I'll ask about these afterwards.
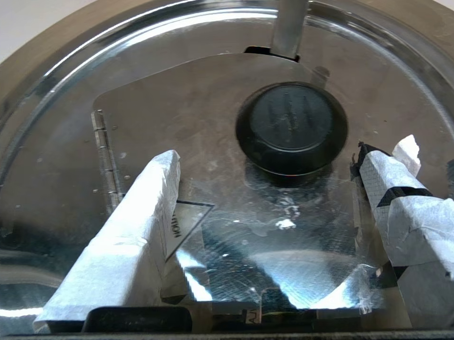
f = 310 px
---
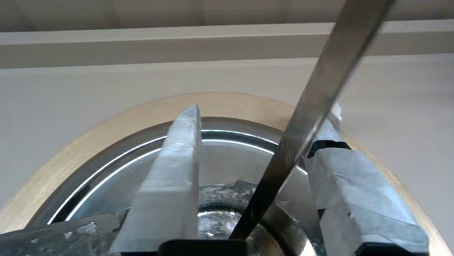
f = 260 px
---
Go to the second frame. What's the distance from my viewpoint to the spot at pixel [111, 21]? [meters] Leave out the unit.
0.234
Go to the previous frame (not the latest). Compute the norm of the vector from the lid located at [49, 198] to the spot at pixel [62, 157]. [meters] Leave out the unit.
0.016
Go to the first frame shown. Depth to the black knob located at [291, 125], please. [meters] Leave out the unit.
0.117
